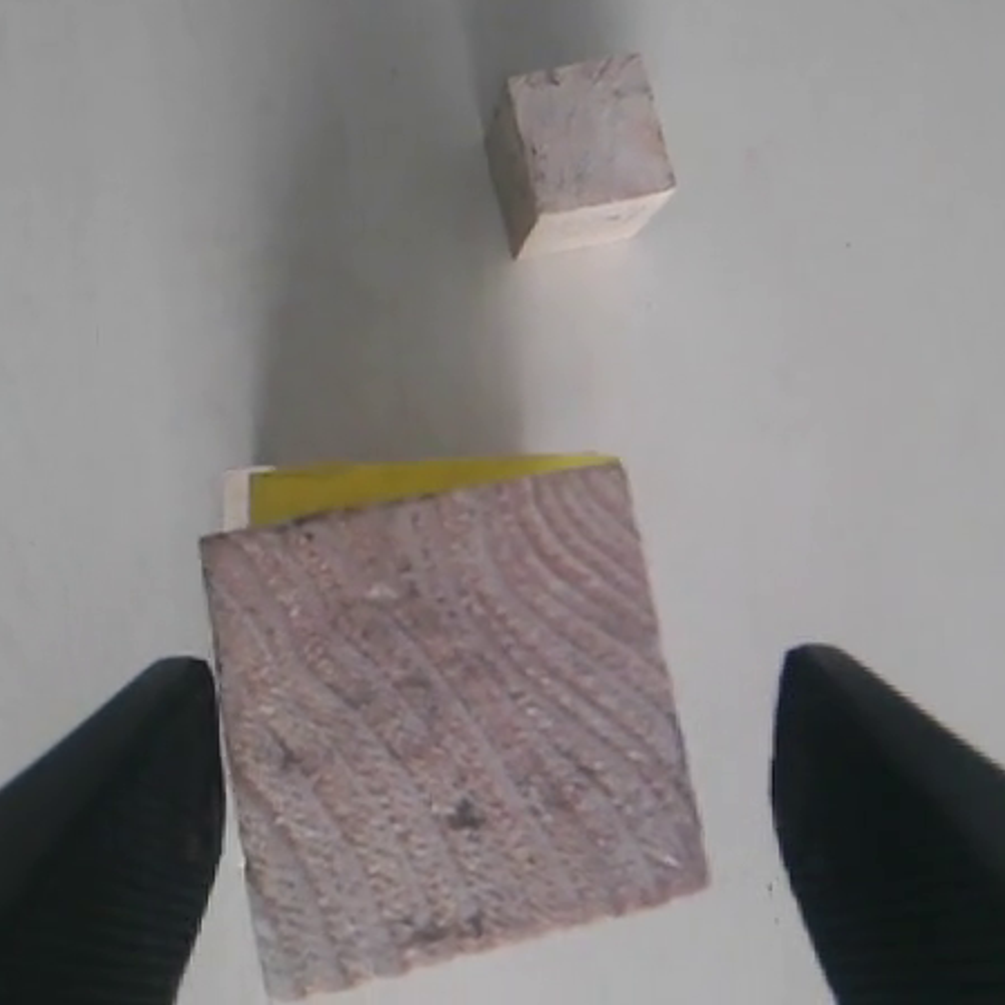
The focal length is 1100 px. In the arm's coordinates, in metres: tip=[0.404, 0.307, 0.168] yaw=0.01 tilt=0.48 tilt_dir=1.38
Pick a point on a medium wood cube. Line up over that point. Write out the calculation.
Medium wood cube: pixel (455, 739)
Going straight down, the gripper lands at: (498, 738)
Error right in the picture ≈ -0.005 m
Error up in the picture ≈ 0.000 m
Picture right, in the arm's axes = (cos(yaw), sin(yaw)) = (cos(0.01), sin(0.01)) = (1.000, 0.010)
Picture up, in the arm's axes = (-sin(yaw), cos(yaw)) = (-0.010, 1.000)
Move = error right × picture right + error up × picture up = -0.005 × (1.000, 0.010) + 0.000 × (-0.010, 1.000) = (-0.005, 0.000) m
Target = tip + move = (0.404, 0.307) + (-0.005, 0.000) = (0.399, 0.307) m
Distance to move = √((-0.005)² + 0.000²) = 0.005 m
Already lined up (within 0.02 m)? 0.005 < 0.02, so yes
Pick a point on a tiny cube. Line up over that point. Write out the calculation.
Tiny cube: pixel (580, 166)
Going straight down, the gripper lands at: (498, 738)
Error right in the picture ≈ 0.041 m
Error up in the picture ≈ 0.123 m
Picture right, in the arm's axes = (cos(yaw), sin(yaw)) = (cos(0.01), sin(0.01)) = (1.000, 0.010)
Picture up, in the arm's axes = (-sin(yaw), cos(yaw)) = (-0.010, 1.000)
Move = error right × picture right + error up × picture up = 0.041 × (1.000, 0.010) + 0.123 × (-0.010, 1.000) = (0.040, 0.123) m
Target = tip + move = (0.404, 0.307) + (0.040, 0.123) = (0.444, 0.430) m
Distance to move = √(0.040² + 0.123²) = 0.129 m
Already lined up (within 0.02 m)? 0.129 ≥ 0.02, so no
